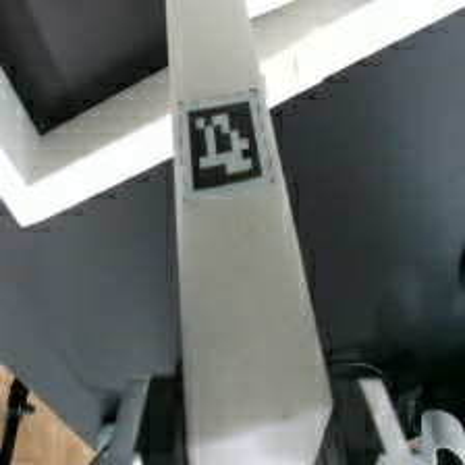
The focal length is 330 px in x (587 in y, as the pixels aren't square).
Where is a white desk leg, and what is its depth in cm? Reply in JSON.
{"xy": [258, 389], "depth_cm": 7.4}
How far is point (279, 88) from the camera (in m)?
0.207
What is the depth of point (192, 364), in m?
0.076
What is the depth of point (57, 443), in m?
2.553
